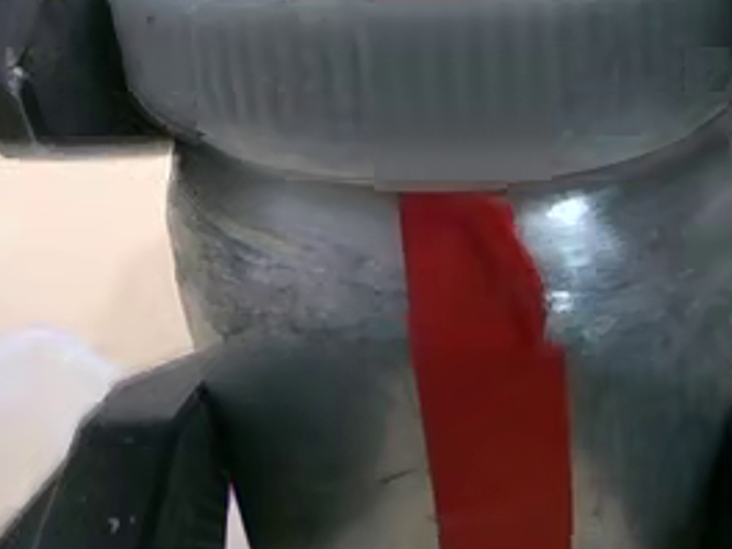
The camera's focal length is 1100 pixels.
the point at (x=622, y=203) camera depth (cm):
6.7
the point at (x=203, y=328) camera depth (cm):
8.3
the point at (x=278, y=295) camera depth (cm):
7.3
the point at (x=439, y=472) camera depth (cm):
7.3
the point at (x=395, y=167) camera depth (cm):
6.5
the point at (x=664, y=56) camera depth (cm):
6.3
